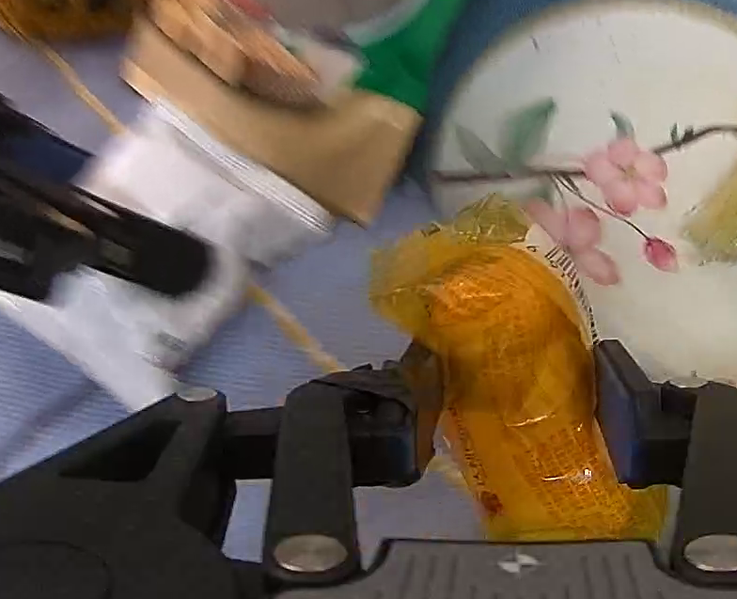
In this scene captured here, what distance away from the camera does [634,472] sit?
0.097m

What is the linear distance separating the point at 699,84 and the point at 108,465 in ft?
0.697

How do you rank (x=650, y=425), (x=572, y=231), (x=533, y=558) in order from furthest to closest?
(x=572, y=231), (x=650, y=425), (x=533, y=558)

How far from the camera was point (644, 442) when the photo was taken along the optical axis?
3.71 inches

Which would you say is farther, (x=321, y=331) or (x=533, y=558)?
(x=321, y=331)

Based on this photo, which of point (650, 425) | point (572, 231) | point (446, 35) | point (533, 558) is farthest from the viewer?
point (572, 231)

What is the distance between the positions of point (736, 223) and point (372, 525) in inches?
6.30

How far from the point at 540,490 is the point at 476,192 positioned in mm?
185

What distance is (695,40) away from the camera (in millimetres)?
202

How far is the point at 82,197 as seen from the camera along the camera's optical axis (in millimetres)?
162

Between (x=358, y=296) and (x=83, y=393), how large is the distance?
11.0cm

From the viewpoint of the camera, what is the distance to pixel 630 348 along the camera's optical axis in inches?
10.90

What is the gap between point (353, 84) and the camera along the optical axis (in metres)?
0.258

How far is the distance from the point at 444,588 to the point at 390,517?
6.53 inches

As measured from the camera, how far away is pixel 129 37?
1.115ft

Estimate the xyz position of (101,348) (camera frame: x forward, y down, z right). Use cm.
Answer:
(21.1, 1.8, -8.5)

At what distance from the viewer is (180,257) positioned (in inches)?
7.19

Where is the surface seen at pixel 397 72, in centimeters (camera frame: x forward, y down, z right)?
(25.6, -8.5, 0.9)

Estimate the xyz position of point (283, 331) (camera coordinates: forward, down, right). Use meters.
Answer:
(0.253, 0.012, -0.031)

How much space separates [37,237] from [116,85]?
200 millimetres

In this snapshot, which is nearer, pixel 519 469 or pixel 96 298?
pixel 519 469

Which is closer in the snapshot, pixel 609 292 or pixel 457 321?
pixel 457 321

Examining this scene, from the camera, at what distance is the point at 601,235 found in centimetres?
26.5
